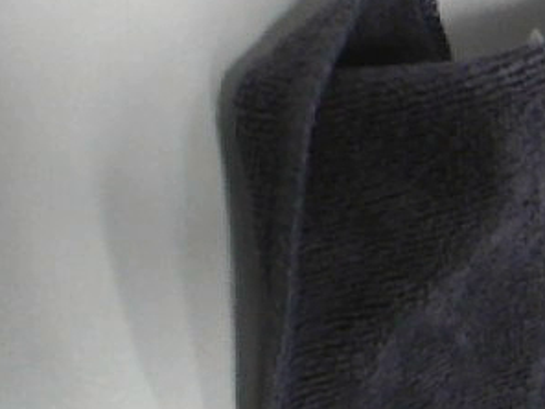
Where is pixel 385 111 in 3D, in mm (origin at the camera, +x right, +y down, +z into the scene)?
(19, -15, 150)

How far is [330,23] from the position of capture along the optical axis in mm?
143

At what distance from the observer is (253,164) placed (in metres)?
0.148

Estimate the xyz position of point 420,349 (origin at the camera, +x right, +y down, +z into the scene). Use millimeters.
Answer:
(27, 26, 172)

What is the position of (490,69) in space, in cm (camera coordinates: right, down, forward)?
(3.7, -2.3, 15.3)

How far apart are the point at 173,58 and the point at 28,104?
24 millimetres

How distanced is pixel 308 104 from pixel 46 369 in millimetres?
56

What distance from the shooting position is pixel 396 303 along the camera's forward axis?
0.163 metres

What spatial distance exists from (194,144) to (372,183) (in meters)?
0.031

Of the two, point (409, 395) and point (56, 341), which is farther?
point (409, 395)

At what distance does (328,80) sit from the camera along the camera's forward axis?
5.72 inches

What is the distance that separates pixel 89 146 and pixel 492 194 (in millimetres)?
71

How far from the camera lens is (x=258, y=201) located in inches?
5.87

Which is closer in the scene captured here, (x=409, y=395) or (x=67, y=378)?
(x=67, y=378)

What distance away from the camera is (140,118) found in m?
0.143

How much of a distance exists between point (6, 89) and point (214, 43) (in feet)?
0.113

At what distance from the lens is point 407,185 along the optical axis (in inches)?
6.15

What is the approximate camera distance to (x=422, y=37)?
16.0 cm

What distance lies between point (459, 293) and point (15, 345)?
3.12 inches

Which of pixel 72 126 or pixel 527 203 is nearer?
pixel 72 126

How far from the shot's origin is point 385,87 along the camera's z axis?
147 mm
